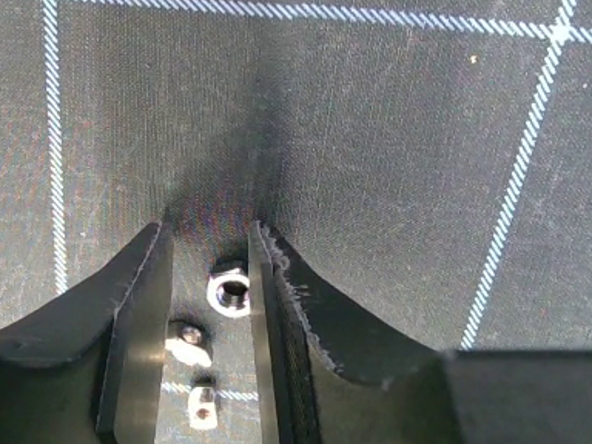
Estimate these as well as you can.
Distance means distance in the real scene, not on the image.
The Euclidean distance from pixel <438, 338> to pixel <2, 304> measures 11.9 cm.
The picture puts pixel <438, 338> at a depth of 16.5 cm.
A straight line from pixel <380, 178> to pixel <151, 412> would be 7.2 cm long.
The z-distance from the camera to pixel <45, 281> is 15.8 cm.
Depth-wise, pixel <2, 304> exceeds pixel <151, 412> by 4.9 cm.
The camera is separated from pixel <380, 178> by 14.4 cm.
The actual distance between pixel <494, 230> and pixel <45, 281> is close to 11.5 cm.
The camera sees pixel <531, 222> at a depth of 14.9 cm.
